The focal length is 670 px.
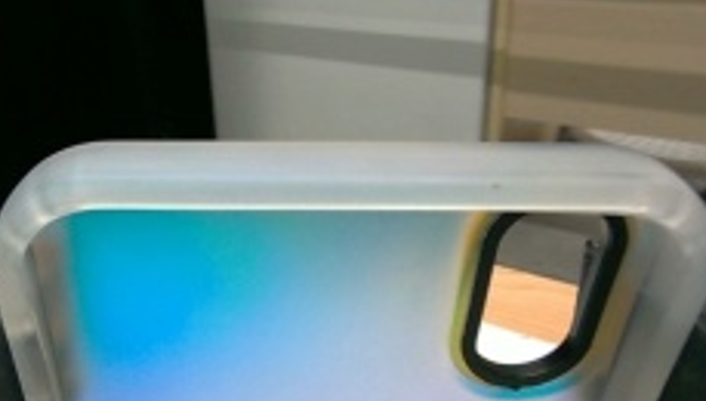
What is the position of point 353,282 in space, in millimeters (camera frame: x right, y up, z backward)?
(0, -9, -71)

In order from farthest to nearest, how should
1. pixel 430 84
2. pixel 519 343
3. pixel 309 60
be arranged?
pixel 309 60 > pixel 430 84 > pixel 519 343

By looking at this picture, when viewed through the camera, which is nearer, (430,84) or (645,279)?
(645,279)

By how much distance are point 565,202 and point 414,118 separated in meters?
1.561

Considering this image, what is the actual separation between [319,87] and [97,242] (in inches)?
65.67

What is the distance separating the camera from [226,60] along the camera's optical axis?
1.809 meters

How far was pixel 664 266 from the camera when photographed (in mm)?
72

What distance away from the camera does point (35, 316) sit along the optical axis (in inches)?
2.46

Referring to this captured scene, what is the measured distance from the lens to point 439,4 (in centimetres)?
146.2

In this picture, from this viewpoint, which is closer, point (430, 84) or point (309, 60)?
point (430, 84)

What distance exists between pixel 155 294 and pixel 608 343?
51 millimetres

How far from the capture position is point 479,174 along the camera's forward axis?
64 mm

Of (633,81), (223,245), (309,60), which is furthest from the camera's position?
(309,60)

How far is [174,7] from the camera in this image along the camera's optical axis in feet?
5.018

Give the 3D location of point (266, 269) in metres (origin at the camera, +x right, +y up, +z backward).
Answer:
(-0.009, -0.007, -0.068)

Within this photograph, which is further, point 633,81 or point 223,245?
point 633,81

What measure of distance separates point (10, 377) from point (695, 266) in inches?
2.80

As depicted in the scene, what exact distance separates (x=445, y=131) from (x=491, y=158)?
154.5cm

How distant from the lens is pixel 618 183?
0.067 meters

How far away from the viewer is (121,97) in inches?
62.79

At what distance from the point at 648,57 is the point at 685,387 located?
1392 millimetres

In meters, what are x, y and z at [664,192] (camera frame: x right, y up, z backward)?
(0.029, 0.001, -0.068)

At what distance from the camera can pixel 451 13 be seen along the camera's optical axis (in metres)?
1.457
